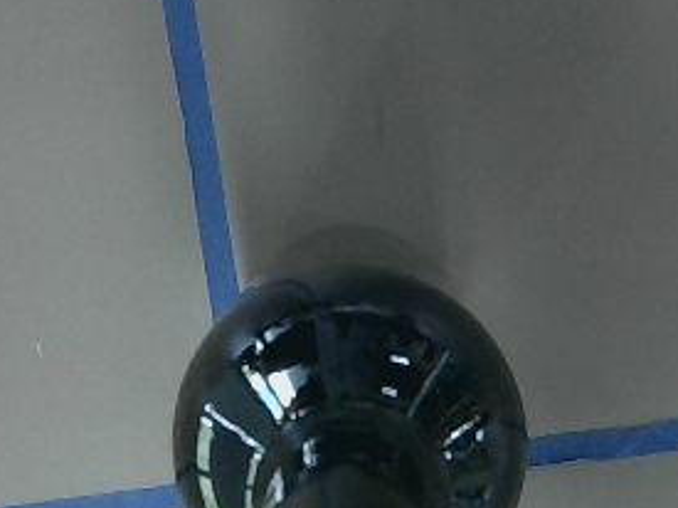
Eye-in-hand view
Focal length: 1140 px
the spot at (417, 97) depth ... 0.371 m.
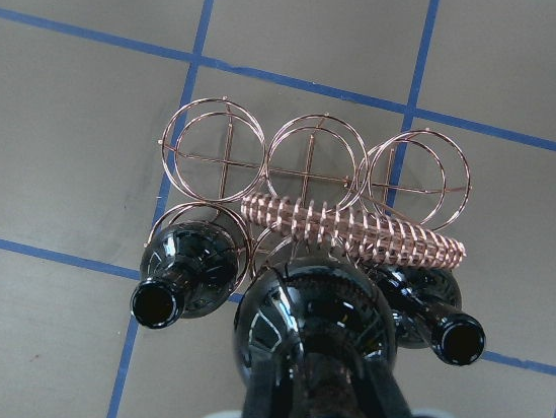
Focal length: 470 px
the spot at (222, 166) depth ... 0.501 m.
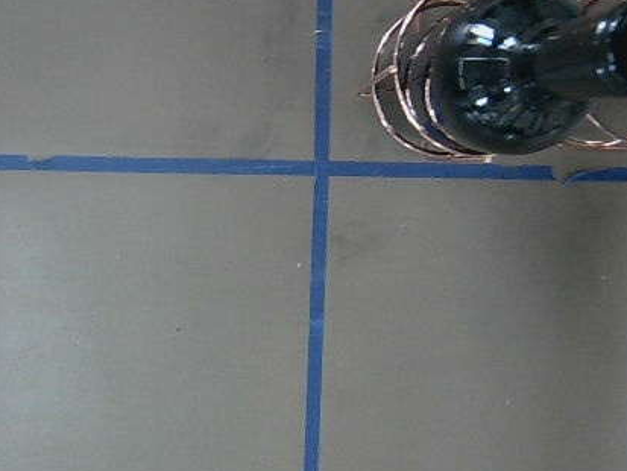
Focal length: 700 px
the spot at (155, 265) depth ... 0.458 m.
